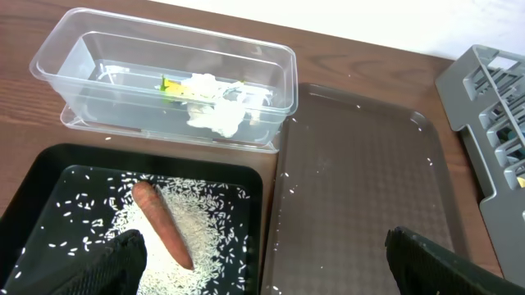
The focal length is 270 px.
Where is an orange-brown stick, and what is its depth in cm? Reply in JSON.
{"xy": [162, 223], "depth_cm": 31.0}
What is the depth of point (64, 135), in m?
0.38
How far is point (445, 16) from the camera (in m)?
0.59
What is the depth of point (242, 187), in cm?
38.0
